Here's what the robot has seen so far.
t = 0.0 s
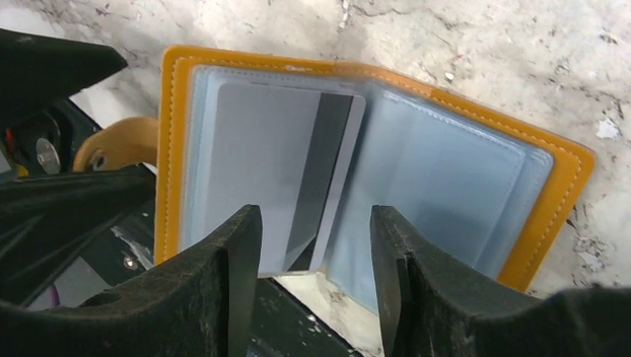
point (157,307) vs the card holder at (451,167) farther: the card holder at (451,167)
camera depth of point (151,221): 29.4 cm
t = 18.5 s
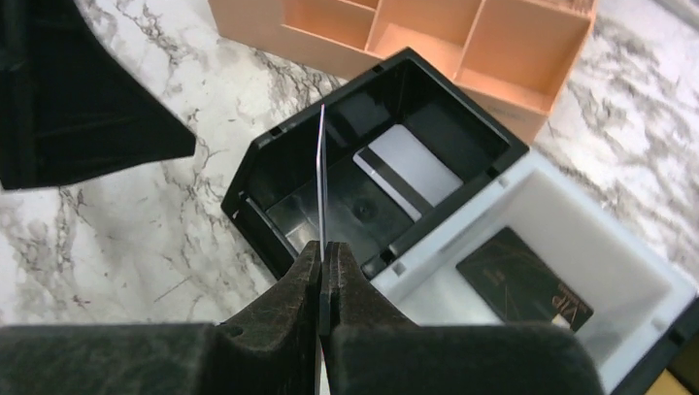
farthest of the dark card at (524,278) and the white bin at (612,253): the dark card
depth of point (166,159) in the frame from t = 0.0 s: 15.7 cm
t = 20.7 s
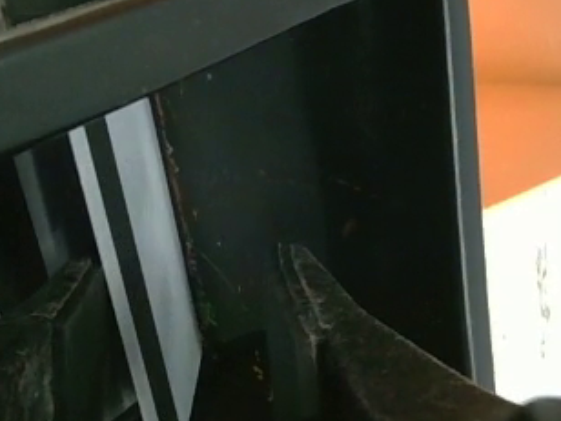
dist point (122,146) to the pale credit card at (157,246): 2.6 cm
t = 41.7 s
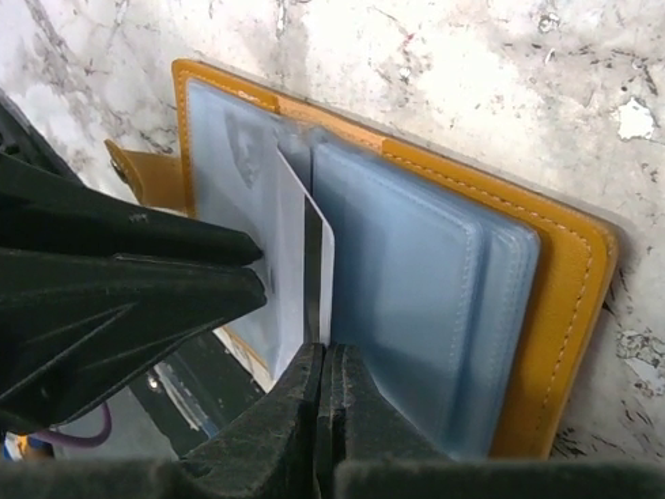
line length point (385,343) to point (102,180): 22.8 cm
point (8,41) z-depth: 38.6 cm
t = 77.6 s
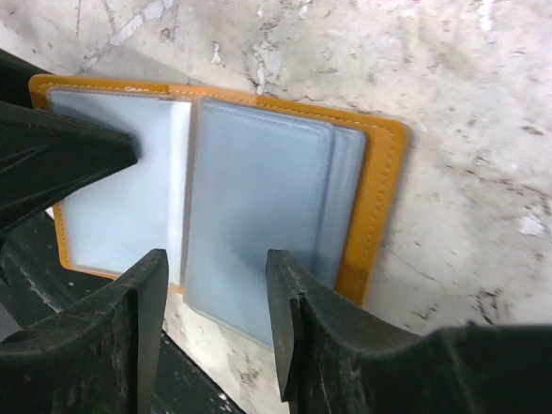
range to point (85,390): 6.4 cm
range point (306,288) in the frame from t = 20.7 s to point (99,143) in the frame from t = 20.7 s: 6.5 cm
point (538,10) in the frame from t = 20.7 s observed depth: 22.9 cm
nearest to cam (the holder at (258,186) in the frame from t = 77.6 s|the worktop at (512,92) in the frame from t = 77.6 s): the worktop
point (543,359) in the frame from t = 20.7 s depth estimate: 44.0 cm
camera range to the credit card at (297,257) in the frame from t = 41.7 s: 16.5 cm
